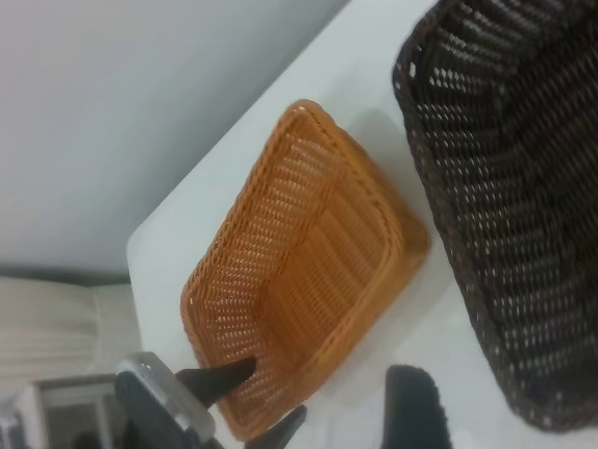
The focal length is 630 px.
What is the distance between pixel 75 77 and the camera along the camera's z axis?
73.7cm

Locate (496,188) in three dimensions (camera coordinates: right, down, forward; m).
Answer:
(0.145, -0.027, 0.468)

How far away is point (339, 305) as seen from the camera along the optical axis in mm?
623

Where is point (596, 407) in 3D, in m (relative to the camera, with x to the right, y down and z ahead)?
(0.158, 0.097, 0.336)

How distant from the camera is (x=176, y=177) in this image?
3.232 ft

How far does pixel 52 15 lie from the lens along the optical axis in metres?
0.650

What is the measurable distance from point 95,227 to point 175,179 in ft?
0.579

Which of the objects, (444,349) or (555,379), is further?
(444,349)

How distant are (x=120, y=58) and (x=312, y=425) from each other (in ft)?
1.510

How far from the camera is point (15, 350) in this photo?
1.080m

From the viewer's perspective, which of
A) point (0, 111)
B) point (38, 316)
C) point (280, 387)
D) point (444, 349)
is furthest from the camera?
point (38, 316)

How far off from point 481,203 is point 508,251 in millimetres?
39

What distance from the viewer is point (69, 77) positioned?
2.411 ft

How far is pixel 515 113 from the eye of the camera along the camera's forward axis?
1.657 feet

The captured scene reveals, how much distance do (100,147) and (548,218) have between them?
60.9 cm

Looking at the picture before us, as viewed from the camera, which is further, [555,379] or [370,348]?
[370,348]

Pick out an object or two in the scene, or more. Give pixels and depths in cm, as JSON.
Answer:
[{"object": "brown basket", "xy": [307, 266], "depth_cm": 66.1}, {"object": "black basket", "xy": [526, 194], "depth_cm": 47.6}]

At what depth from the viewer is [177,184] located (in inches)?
39.62
